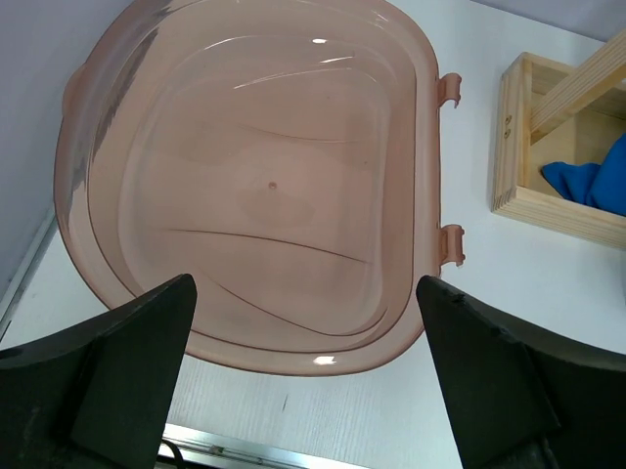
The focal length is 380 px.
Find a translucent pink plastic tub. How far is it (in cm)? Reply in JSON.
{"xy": [248, 142], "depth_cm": 47.5}
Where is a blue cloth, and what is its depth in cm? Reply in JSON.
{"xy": [592, 185], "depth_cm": 49.1}
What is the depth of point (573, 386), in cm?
6.4
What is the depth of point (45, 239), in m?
0.41
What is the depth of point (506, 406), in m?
0.09
